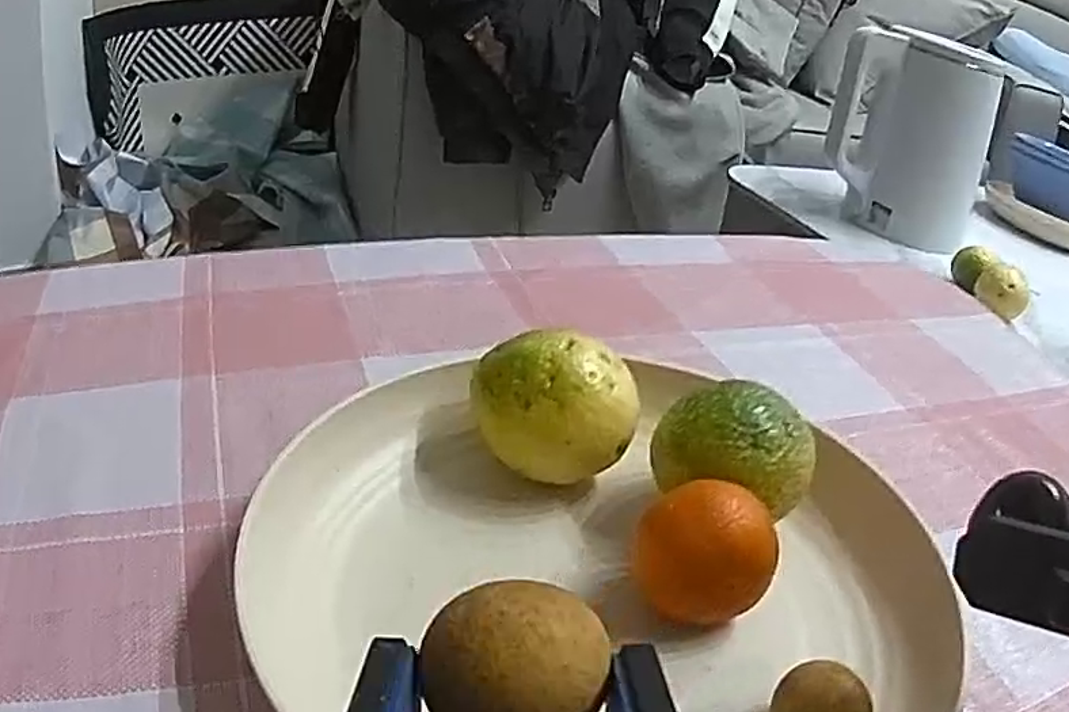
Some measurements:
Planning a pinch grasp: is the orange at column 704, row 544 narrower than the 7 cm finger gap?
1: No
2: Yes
2
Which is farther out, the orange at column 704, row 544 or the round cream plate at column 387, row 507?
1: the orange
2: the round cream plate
2
